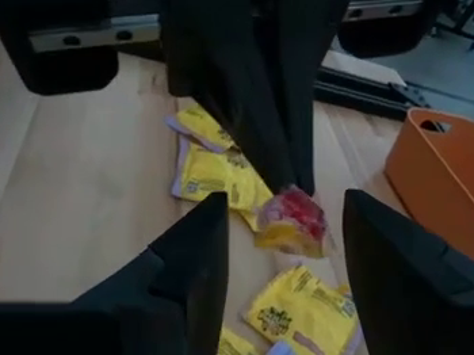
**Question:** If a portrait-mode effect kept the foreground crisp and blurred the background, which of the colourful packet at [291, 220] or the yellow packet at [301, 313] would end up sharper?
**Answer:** The colourful packet.

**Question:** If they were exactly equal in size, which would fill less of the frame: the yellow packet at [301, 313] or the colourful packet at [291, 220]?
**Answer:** The yellow packet.

